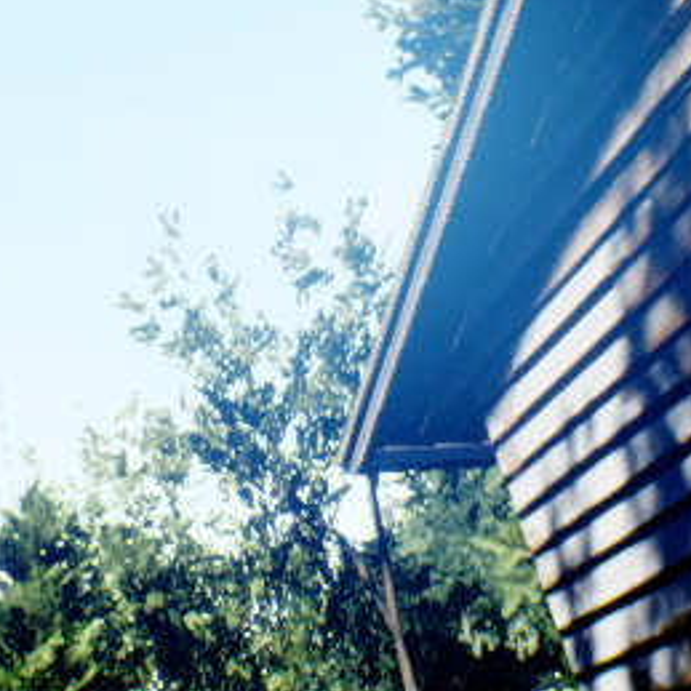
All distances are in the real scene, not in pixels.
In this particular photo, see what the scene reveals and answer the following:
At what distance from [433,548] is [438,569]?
1493 millimetres

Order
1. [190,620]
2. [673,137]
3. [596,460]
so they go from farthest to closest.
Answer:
[190,620], [596,460], [673,137]

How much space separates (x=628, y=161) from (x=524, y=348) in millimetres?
1492

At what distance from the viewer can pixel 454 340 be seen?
6.57 metres

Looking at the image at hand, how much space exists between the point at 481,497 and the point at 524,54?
50.5m

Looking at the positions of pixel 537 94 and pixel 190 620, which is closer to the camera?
pixel 537 94

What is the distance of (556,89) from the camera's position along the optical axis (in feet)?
17.3

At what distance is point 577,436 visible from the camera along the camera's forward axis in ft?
17.6

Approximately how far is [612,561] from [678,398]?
1081mm

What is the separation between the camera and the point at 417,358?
6579mm

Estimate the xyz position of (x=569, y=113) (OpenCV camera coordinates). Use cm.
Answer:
(138, -146, 519)

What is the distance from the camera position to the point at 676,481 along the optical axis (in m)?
4.70

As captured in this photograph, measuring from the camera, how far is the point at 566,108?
521 centimetres

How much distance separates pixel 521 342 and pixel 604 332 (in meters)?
0.80

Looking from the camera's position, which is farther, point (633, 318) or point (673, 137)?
point (633, 318)

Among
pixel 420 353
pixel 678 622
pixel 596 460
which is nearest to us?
pixel 678 622

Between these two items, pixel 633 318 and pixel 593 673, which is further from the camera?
pixel 593 673

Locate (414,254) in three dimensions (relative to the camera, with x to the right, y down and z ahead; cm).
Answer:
(47, -67, 589)

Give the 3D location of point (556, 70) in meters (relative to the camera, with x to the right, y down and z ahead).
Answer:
(1.33, -1.75, 5.25)

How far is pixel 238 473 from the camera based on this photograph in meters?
32.4

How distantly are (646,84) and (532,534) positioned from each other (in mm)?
2883

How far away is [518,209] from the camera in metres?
5.74

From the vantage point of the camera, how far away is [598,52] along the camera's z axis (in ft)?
16.1
